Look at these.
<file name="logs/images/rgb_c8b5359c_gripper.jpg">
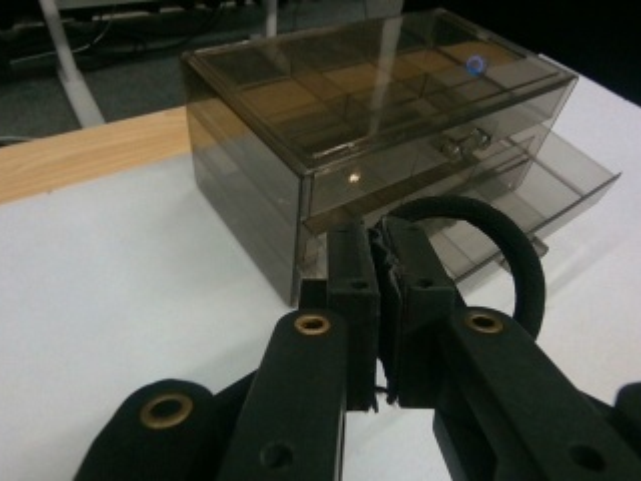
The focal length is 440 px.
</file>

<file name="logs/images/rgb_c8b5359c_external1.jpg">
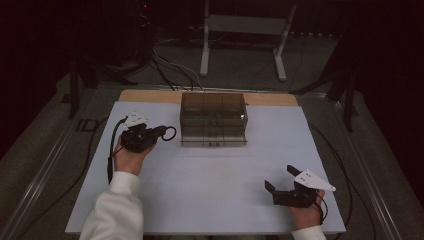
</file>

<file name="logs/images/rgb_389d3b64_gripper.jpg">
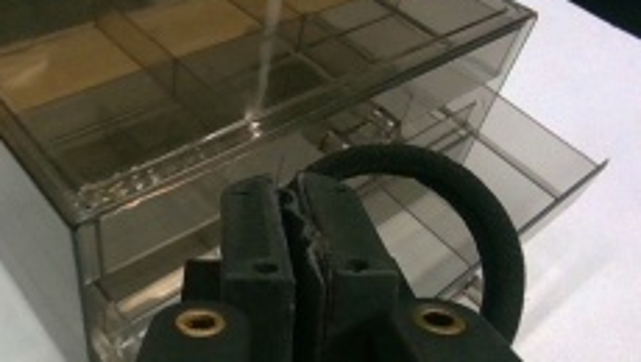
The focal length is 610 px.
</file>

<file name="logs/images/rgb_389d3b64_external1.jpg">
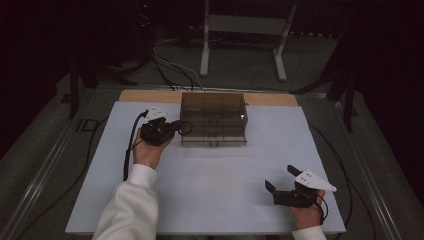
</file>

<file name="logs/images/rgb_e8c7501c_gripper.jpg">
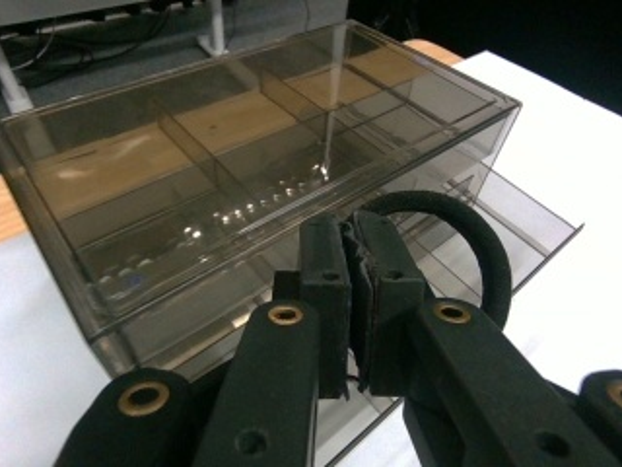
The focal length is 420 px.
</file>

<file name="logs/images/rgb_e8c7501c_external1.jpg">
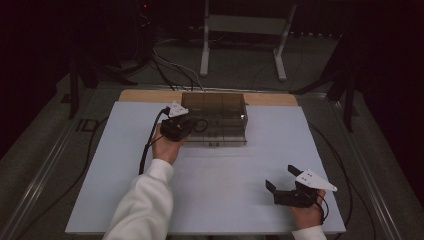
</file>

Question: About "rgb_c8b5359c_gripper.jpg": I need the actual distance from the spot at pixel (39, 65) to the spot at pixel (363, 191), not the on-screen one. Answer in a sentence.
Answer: My estimate is 1858 mm.

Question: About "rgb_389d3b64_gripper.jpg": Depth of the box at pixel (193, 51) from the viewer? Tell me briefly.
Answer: Depth: 256 mm.

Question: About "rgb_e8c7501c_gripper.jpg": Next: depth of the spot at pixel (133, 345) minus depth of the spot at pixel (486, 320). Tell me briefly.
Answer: 62 mm more distance.

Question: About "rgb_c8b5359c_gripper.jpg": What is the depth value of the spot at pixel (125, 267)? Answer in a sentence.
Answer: The depth is 278 mm.

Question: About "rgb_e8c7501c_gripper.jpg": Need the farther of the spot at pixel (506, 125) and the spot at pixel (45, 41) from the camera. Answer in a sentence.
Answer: The spot at pixel (45, 41) is deeper.

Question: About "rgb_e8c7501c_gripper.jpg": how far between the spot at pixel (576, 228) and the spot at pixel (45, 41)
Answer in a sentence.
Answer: It comes to 2083 mm.

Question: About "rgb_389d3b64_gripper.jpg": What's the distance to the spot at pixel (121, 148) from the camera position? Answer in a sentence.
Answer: It's roughly 182 mm from the lens.

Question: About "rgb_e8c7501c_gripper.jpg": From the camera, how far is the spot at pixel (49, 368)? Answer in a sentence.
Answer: It's about 216 mm away.

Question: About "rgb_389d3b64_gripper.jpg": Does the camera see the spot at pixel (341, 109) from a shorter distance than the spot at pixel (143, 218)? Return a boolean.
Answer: false

